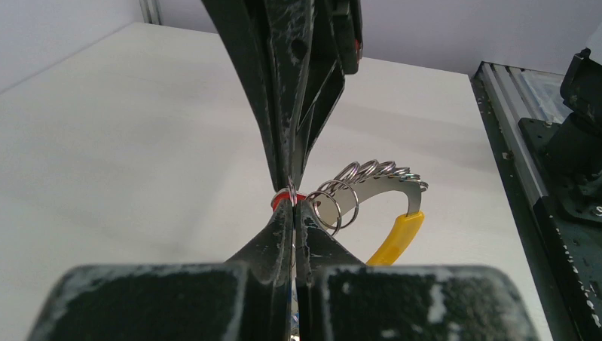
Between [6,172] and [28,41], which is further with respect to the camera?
[28,41]

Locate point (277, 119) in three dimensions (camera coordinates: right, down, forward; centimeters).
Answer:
(-1.1, -2.3, 14.9)

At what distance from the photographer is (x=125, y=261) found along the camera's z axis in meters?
0.289

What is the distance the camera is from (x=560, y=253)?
0.327m

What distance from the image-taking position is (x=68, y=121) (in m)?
0.432

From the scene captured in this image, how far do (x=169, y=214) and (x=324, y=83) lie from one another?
230 millimetres

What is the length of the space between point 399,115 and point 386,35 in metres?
0.253

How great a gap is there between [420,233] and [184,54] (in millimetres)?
516

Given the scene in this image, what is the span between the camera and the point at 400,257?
31.1 centimetres

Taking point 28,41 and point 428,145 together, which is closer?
point 428,145

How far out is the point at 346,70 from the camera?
199 mm

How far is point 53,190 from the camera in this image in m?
0.343

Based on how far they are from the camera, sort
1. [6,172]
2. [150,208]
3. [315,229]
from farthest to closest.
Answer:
[6,172]
[150,208]
[315,229]

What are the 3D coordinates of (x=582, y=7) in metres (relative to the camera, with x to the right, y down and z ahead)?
(0.491, -0.284, 0.563)

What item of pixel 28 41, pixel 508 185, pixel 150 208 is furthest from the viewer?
pixel 28 41

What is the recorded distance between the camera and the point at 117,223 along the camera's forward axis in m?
0.318

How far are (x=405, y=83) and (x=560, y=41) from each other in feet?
1.020

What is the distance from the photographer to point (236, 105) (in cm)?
48.9

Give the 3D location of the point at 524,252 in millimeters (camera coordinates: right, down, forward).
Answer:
(233, 85, 336)

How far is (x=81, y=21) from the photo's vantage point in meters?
0.571

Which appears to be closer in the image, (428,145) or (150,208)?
(150,208)

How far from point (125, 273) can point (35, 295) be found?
1.034 feet

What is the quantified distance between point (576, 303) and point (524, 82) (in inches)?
17.71
